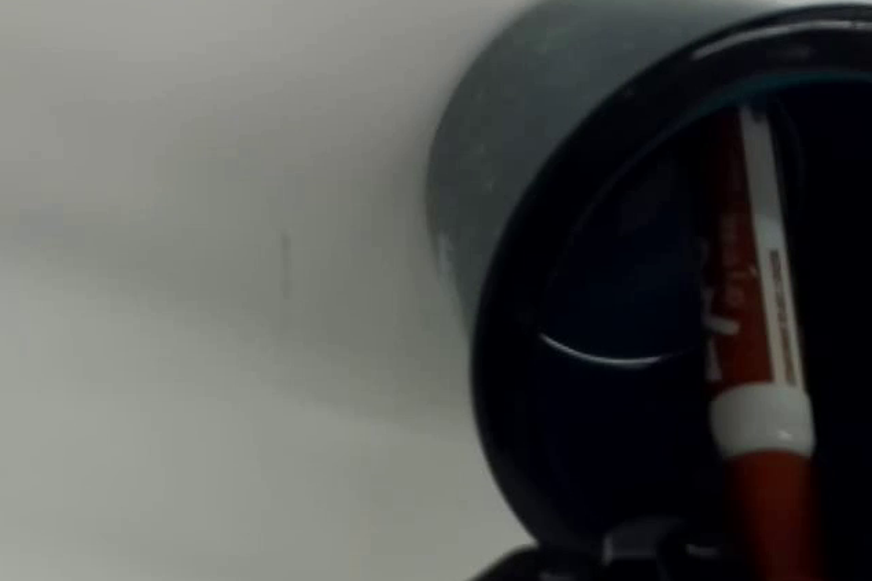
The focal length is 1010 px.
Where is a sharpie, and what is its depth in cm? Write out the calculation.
Location: (758, 349)
Edges: (708, 379), (802, 368)
Size in pixels = sqrt((802 - 708)^2 + (379 - 368)^2) = 95 px
Physical size: about 1.5 cm
Depth = focal length * physical size / size in pixels = 1010 * 1.5 / 95 = 15.9 cm
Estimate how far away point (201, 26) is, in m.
0.199
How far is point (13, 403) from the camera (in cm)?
22.3
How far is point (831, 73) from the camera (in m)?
0.139
